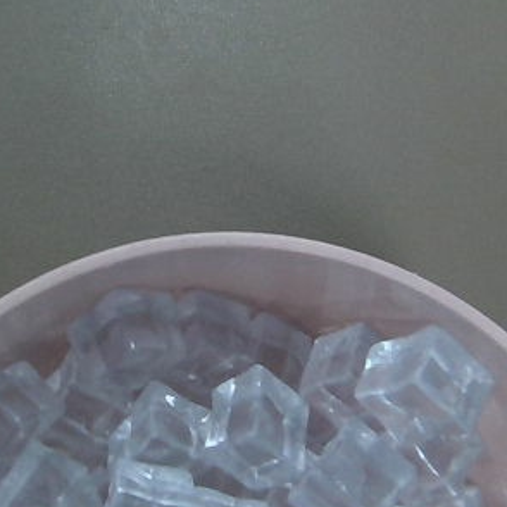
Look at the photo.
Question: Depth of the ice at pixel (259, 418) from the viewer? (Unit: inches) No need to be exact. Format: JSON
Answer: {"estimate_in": 9}

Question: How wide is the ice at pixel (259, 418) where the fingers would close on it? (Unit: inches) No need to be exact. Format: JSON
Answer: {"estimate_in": 1}

